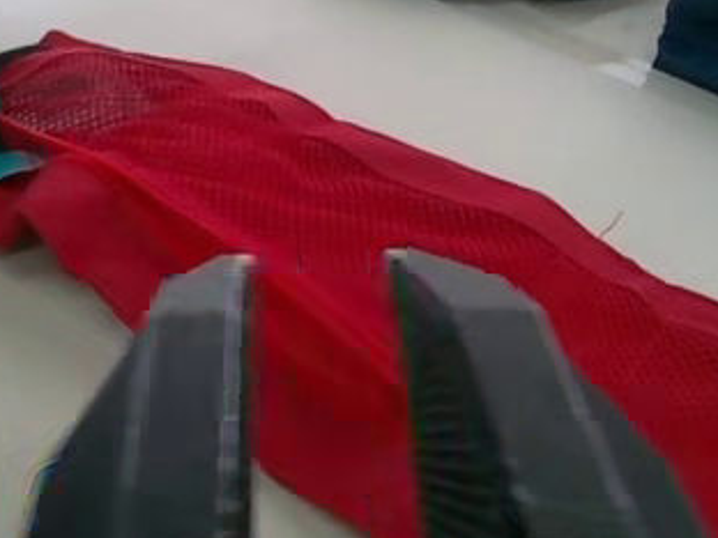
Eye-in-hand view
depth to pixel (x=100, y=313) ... 296 millimetres
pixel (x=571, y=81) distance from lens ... 513 millimetres
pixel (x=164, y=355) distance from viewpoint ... 73 millimetres
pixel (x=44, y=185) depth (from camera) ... 313 millimetres
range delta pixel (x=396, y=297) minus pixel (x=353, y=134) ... -300 millimetres
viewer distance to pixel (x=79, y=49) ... 430 millimetres
